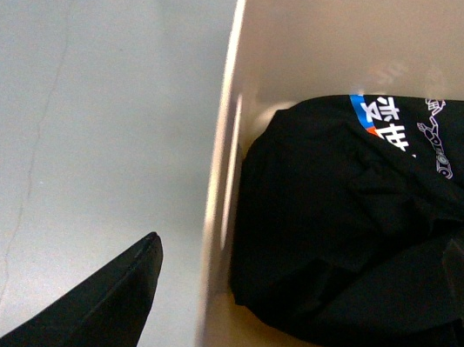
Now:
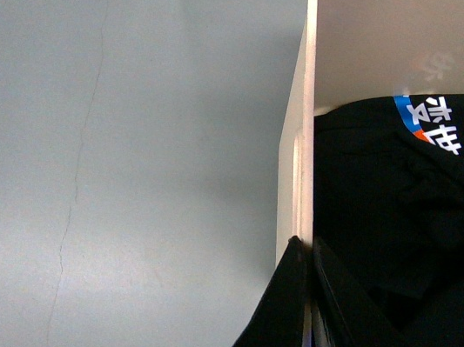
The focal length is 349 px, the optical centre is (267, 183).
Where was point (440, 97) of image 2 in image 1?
[389, 98]
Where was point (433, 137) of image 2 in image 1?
[383, 134]
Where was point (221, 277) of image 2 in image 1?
[166, 281]
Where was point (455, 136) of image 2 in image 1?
[403, 135]
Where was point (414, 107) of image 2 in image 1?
[367, 105]
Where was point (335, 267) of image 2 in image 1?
on the gripper
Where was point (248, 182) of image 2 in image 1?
[197, 180]
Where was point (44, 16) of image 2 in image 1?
out of view
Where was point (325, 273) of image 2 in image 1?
on the gripper
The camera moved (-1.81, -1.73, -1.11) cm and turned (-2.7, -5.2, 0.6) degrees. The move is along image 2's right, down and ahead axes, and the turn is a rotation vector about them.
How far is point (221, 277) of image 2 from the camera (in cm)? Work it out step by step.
In image 1: (166, 281)
Lens distortion: small
With the camera's turn undone = (166, 281) rotated by (2.7, 5.2, -0.6) degrees = (201, 262)
Disparity in x = 201 - 221 = -20 px
Pixels from centre = 201 - 267 = -66 px
Depth = (focal length × move right - pixels from centre × move ahead) / disparity = (349 × (-1.81) - (-66) × (-1.11)) / (-20) = (-631.69 - 73.26) / (-20) = -704.95 / (-20) = 35.2 cm
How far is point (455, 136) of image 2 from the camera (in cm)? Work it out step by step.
In image 1: (403, 135)
Lens distortion: small
With the camera's turn undone = (403, 135) rotated by (2.7, 5.2, -0.6) degrees = (442, 114)
Disparity in y = 114 - 136 = -22 px
Pixels from centre = 114 - 183 = -69 px
Depth = (focal length × move down - pixels from centre × move ahead) / disparity = (349 × (-1.73) - (-69) × (-1.11)) / (-22) = (-603.77 - 76.59) / (-22) = -680.36 / (-22) = 30.9 cm
